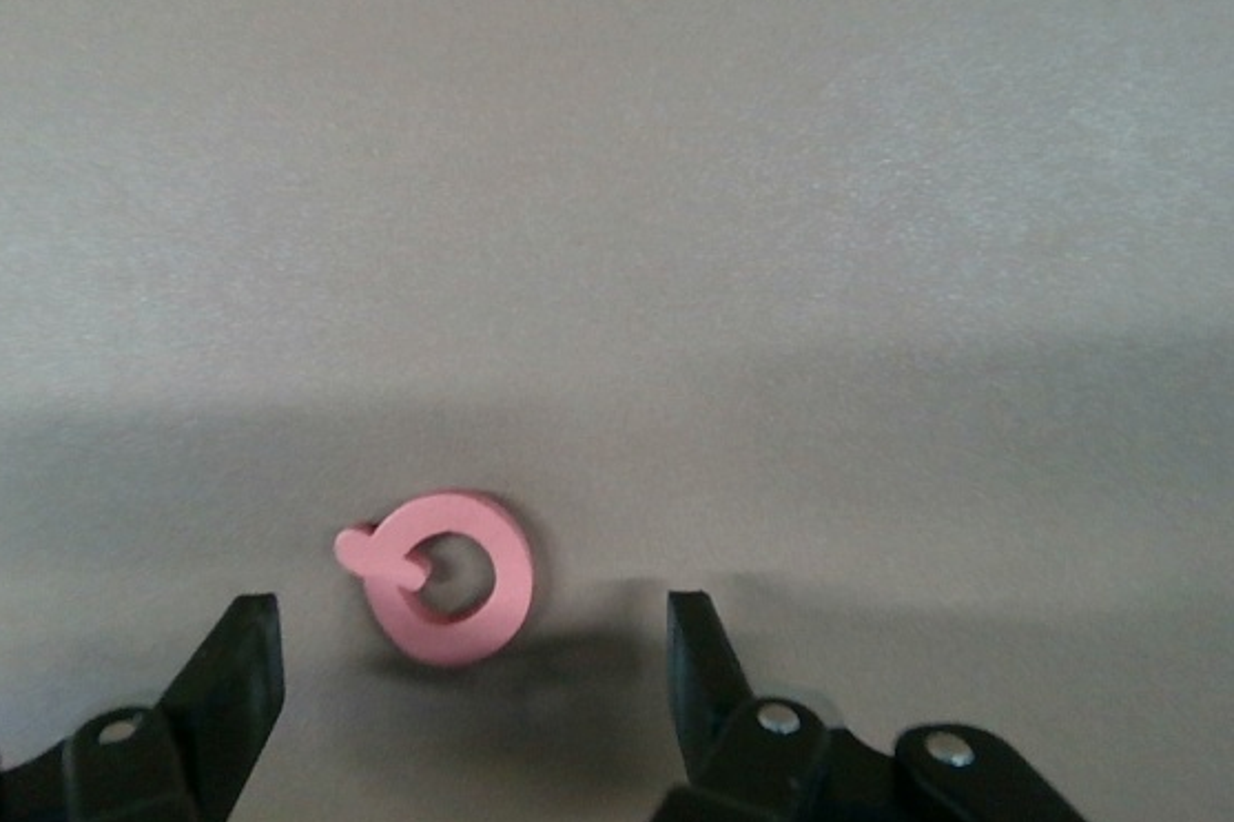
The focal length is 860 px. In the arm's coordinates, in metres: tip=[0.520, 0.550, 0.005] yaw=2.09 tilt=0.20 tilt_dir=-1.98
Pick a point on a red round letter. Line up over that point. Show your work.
Red round letter: pixel (446, 577)
Spot straight below the gripper: (473, 618)
Error right in the image ≈ -0.006 m
Error up in the image ≈ 0.006 m
Image right, in the arm's axes = (cos(yaw), sin(yaw)) = (cos(2.09), sin(2.09)) = (-0.496, 0.868)
Image up, in the arm's axes = (-sin(yaw), cos(yaw)) = (-0.868, -0.496)
Move = error right * image right + error up * image up = -0.006 * (-0.496, 0.868) + 0.006 * (-0.868, -0.496) = (-0.002, -0.008) m
Target = tip + move = (0.520, 0.550) + (-0.002, -0.008) = (0.518, 0.542) m
Length of the move = sqrt((-0.002)^2 + (-0.008)^2) = 0.008 m
Lined up before the move (within 0.02 m)? 0.008 < 0.02, so yes
